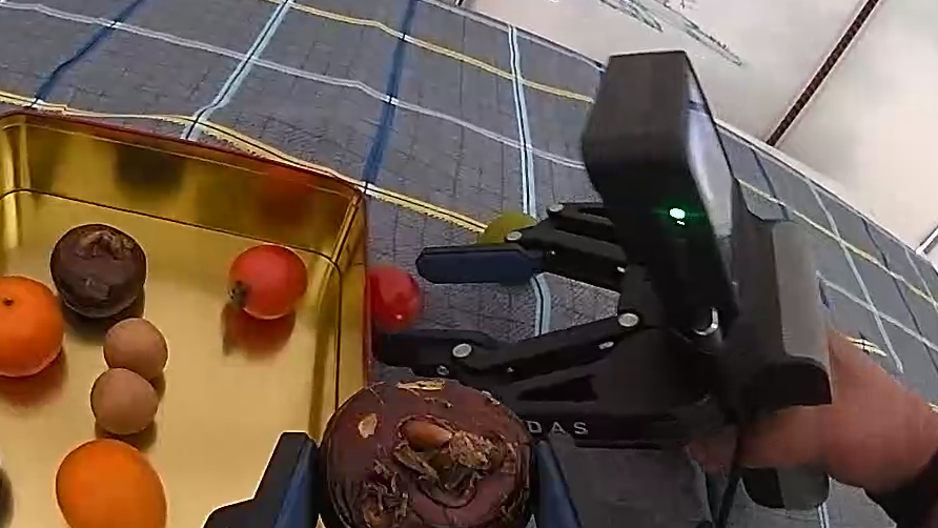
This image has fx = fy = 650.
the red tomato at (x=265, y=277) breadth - 33 mm
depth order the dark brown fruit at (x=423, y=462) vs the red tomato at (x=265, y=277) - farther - the red tomato
